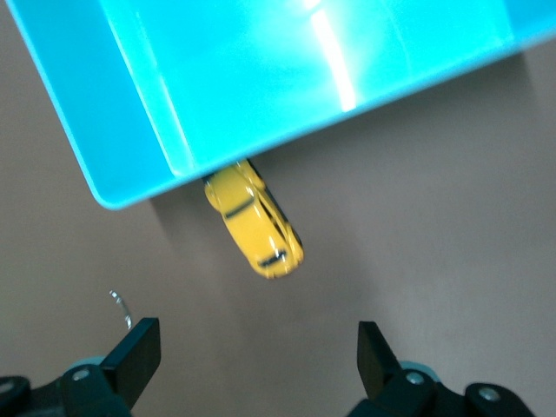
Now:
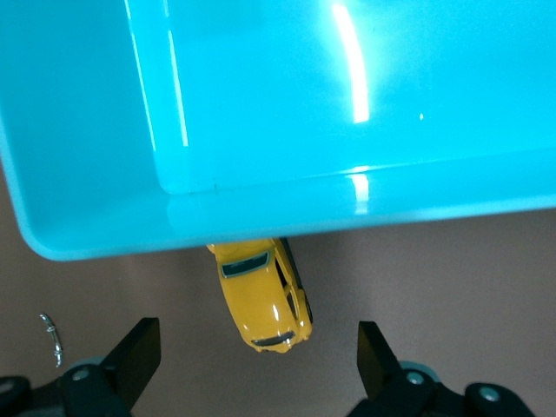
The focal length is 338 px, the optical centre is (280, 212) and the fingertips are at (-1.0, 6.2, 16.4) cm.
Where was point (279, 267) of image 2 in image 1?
[263, 204]
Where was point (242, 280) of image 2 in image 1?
[239, 218]
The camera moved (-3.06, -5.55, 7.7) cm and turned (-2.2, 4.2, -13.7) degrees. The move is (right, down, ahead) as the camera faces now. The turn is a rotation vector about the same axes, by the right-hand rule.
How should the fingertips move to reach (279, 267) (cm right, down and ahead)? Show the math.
In image 1: (263, 204)
Lens distortion: small
With the camera's turn undone = (263, 204) rotated by (2.2, -4.2, 13.7) degrees = (242, 184)
Shift in y = 184 - 267 = -83 px
Pixels from centre = 184 - 212 = -28 px
Depth = (focal length * move down - pixels from centre * move ahead) / shift = (338 * (-5.55) - (-28) * 7.7) / (-83) = (-1875.9 - (-215.6)) / (-83) = -1660.3 / (-83) = 20.0 cm
Right of the camera = (x - centre x) * depth / focal length = (279 - 280) * 20.0 / 338 = -0.1 cm
Down from the camera = (y - centre y) * depth / focal length = (267 - 212) * 20.0 / 338 = 3.3 cm
Offset = (right, down, depth) - fingertips = (-0.1, 3.3, 20.0) - (-1.0, 6.2, 16.4) = (0.9, -2.9, 3.6) cm
Between the fingers? no
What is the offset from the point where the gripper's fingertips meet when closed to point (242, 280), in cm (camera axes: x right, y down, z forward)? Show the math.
In image 1: (239, 218)
Lens distortion: small
With the camera's turn undone = (239, 218) rotated by (2.2, -4.2, 13.7) degrees = (215, 192)
Shift in y = 192 - 280 = -88 px
Pixels from centre = 192 - 212 = -20 px
Depth = (focal length * move down - pixels from centre * move ahead) / shift = (338 * (-5.55) - (-20) * 7.7) / (-88) = (-1875.9 - (-154)) / (-88) = -1721.9 / (-88) = 19.6 cm
Right of the camera = (x - centre x) * depth / focal length = (242 - 280) * 19.6 / 338 = -2.2 cm
Down from the camera = (y - centre y) * depth / focal length = (280 - 212) * 19.6 / 338 = 3.9 cm
Offset = (right, down, depth) - fingertips = (-2.2, 3.9, 19.6) - (-1.0, 6.2, 16.4) = (-1.2, -2.3, 3.2) cm
Between the fingers? no
